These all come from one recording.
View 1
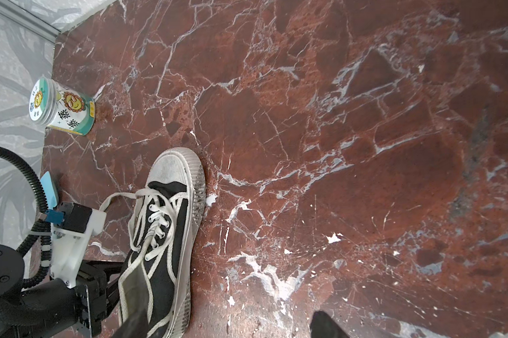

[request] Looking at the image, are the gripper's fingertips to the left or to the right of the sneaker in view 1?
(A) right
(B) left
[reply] (A) right
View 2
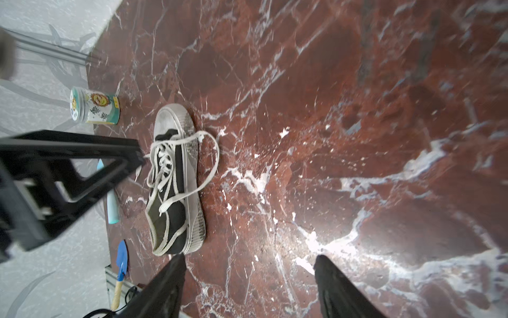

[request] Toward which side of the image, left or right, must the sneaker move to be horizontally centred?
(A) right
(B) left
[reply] (A) right
